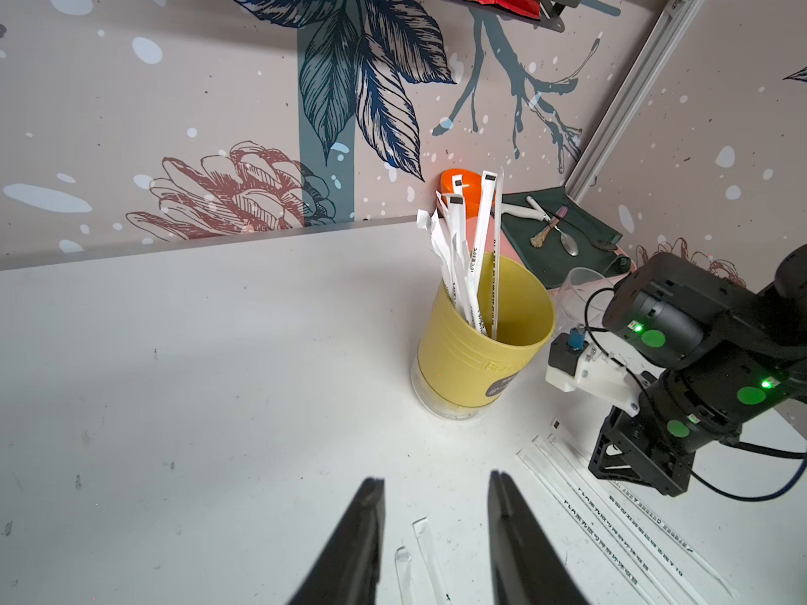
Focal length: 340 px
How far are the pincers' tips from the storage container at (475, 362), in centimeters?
That's about 21.6 cm.
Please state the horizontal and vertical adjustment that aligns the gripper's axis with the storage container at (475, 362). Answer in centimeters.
It's 3.4 cm to the right and 10.2 cm down.
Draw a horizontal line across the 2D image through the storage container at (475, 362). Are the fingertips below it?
Yes.
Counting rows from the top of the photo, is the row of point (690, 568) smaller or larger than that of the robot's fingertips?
The row number is larger for point (690, 568).
